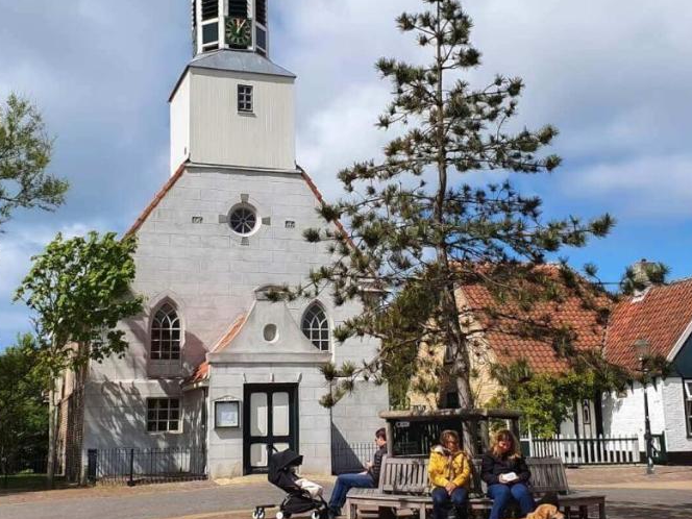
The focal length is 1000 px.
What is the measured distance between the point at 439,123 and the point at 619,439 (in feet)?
64.1

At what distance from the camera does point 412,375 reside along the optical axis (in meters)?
14.8

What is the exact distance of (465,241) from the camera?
14614mm

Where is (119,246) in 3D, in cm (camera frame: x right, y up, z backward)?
(-680, 40, -3011)

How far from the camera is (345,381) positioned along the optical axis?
14595 mm

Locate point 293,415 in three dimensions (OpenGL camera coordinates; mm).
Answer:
(-1515, -4481, -29006)

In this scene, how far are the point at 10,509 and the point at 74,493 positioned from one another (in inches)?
185

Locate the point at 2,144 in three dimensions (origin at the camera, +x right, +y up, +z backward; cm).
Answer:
(-939, 315, -2738)

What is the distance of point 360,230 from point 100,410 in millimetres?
18562

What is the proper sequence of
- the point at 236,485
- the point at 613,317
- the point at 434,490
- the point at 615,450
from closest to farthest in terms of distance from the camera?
the point at 434,490
the point at 236,485
the point at 615,450
the point at 613,317

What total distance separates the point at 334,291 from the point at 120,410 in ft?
57.4

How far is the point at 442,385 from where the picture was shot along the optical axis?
14769 mm

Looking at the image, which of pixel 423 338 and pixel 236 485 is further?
pixel 236 485

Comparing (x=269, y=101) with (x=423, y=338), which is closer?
(x=423, y=338)

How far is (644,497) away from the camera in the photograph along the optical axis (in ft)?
65.1

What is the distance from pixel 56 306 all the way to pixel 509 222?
1824 centimetres

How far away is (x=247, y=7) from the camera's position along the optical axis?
3612 centimetres

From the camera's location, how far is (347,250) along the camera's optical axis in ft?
48.4

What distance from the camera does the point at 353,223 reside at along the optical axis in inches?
578

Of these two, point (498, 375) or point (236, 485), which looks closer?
point (498, 375)

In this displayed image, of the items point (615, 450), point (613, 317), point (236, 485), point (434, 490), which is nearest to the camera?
point (434, 490)

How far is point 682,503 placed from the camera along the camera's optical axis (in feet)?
59.7

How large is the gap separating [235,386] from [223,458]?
6.54 ft
